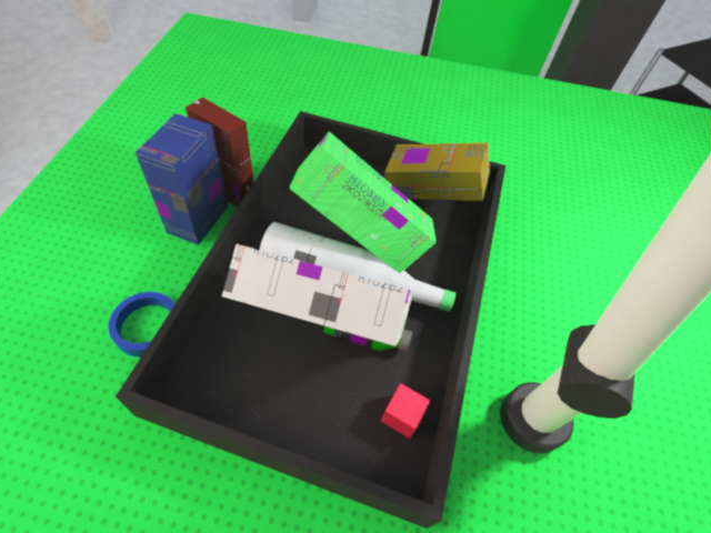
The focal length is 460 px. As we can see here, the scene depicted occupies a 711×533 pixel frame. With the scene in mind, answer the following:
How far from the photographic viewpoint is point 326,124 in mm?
874

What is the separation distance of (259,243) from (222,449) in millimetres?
337

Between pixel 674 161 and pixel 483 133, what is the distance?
1.345 ft

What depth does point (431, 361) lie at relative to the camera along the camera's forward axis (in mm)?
680

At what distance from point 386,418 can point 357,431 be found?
44 mm

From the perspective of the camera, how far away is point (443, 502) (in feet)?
1.657

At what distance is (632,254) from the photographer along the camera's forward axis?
0.839m

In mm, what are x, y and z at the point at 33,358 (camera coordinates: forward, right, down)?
(630, -454, 129)

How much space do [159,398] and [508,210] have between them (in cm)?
67.8

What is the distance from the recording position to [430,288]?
691 mm

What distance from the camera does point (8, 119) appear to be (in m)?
2.260

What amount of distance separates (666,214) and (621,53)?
2.792 feet

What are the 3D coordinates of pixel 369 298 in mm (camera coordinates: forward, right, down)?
(494, 15, 34)

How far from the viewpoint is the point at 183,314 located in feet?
2.049

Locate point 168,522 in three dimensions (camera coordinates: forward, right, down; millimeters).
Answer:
(533, -221, 302)

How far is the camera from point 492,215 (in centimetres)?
76.2

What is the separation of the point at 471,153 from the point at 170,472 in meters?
0.631

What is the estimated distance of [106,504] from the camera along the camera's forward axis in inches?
21.13
